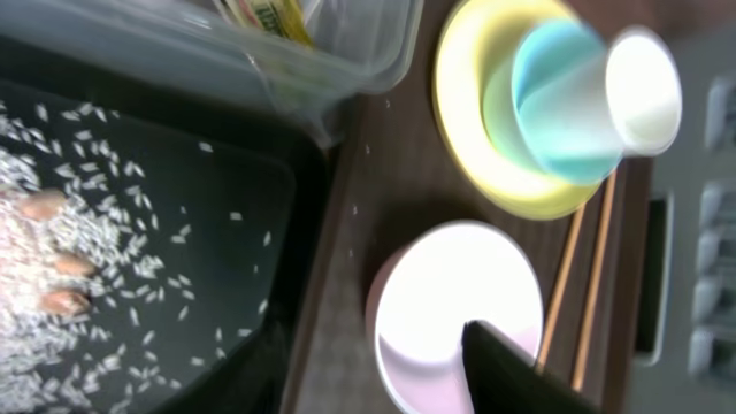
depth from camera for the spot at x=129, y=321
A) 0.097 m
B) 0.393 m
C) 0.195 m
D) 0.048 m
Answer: C
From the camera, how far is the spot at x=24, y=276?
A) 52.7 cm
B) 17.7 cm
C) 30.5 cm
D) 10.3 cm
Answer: B
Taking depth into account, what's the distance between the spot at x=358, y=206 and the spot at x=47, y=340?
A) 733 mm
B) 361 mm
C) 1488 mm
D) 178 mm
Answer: D
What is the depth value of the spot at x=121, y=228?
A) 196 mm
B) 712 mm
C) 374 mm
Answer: A
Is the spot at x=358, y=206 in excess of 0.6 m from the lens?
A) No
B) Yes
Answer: A
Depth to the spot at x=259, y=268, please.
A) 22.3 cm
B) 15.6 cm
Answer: A
